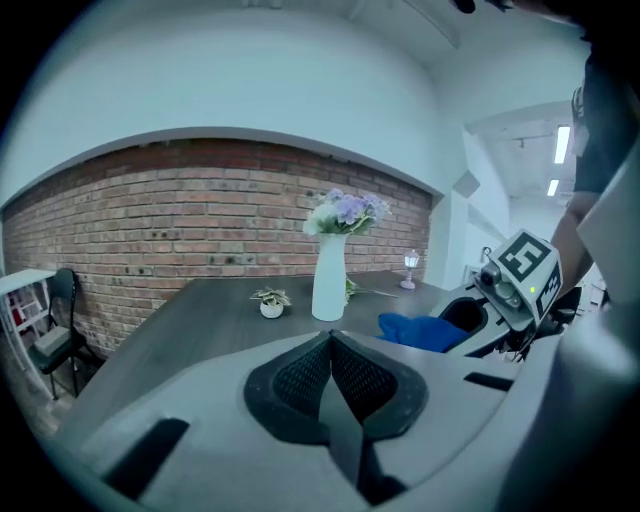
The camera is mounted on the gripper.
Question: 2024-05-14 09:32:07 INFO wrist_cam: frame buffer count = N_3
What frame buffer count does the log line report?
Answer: The log line reports a frame buffer count of N_3.

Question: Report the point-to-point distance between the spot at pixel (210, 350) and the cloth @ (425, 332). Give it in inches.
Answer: 14.5

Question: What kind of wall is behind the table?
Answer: A red brick wall

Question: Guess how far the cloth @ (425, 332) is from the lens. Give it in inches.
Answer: 5.5

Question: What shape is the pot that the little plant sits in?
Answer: Rounded, like a small bowl

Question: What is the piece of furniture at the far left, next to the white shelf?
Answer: A black chair

